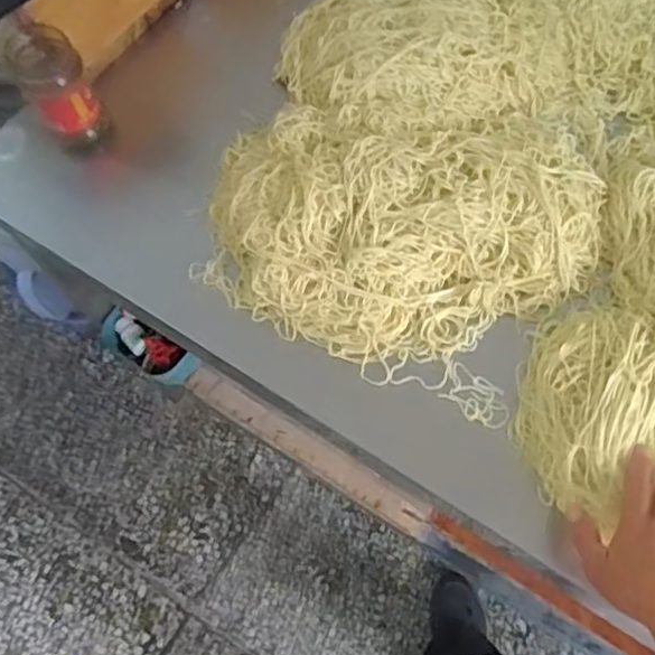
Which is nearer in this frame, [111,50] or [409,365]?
[409,365]

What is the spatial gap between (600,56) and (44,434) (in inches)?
49.64

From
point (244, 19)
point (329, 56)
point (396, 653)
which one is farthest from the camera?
point (396, 653)

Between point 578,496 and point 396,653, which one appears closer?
point 578,496

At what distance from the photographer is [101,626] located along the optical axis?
4.319 ft

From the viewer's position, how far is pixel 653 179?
2.197ft

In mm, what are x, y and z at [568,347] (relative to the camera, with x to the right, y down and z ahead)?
(221, 19, 606)

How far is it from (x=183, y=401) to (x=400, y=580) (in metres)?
0.58

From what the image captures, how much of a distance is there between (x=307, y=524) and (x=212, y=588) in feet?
0.69

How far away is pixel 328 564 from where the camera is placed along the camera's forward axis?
131.5 centimetres

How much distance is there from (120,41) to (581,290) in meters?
0.59

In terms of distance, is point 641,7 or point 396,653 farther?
point 396,653

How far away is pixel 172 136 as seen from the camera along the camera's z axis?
0.91 m

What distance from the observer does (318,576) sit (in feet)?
4.30

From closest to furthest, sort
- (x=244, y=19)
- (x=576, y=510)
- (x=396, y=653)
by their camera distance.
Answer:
1. (x=576, y=510)
2. (x=244, y=19)
3. (x=396, y=653)

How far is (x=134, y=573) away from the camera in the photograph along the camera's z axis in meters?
1.35

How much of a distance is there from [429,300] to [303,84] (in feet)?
0.94

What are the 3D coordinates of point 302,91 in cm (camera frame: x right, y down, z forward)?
(-2.6, -26.2, 75.8)

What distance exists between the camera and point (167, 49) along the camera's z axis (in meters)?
0.86

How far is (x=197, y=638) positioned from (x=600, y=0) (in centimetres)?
122.0

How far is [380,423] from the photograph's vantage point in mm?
909

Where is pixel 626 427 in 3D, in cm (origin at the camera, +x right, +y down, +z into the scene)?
(25.8, 8.6, 56.5)

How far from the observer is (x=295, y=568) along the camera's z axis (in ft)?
4.33
